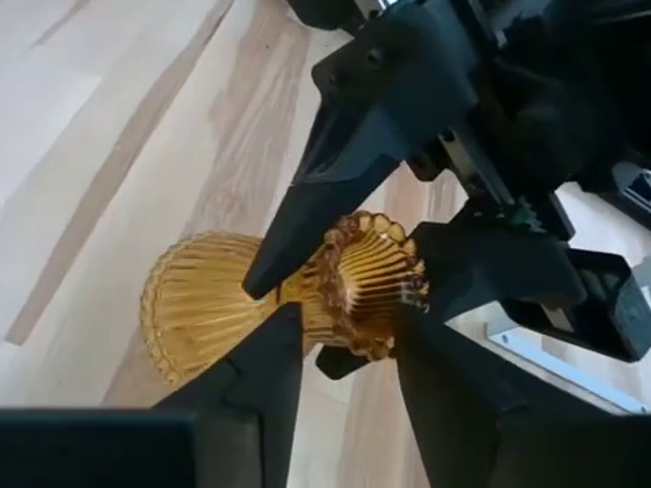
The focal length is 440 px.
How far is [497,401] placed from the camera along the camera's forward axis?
0.061 metres

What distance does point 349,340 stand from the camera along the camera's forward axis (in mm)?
109

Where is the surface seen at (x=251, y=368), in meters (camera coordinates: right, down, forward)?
(-0.012, 0.020, 0.071)

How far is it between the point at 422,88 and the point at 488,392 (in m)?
0.070

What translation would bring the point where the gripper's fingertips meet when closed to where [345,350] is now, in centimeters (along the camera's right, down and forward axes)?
(-0.1, 0.8, 0.4)

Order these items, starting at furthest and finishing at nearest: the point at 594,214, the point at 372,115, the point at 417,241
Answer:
the point at 594,214 → the point at 417,241 → the point at 372,115

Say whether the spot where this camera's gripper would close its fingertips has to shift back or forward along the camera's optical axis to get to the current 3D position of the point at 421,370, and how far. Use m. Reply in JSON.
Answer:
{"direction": "back", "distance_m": 0.025}

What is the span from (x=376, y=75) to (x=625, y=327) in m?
0.113

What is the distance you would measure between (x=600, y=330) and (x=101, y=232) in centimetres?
23.6

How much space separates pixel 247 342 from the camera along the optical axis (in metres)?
0.081

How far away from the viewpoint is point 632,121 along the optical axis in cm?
11.6

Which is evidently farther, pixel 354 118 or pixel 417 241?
pixel 417 241

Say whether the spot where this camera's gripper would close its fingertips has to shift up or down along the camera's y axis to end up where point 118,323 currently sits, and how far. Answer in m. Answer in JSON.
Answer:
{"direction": "down", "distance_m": 0.022}

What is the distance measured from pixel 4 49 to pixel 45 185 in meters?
0.096

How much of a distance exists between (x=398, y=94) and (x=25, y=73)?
258 mm

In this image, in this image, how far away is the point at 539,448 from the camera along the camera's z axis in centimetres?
5.0

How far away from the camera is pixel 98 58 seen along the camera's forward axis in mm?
286

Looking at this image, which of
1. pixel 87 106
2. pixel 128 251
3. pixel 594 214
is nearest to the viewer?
pixel 128 251

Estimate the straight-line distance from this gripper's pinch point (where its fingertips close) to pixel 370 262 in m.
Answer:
0.016

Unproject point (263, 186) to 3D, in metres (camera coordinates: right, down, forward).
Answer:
(-0.044, -0.040, 0.308)

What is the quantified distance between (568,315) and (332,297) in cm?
9.6

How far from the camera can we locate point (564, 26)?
0.371 ft

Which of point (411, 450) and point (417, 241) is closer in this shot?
point (417, 241)

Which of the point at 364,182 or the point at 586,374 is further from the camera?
the point at 586,374

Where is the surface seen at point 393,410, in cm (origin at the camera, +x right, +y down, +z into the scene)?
(4.3, 10.6, 28.3)

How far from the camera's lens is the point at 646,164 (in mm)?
120

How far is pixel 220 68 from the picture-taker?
336mm
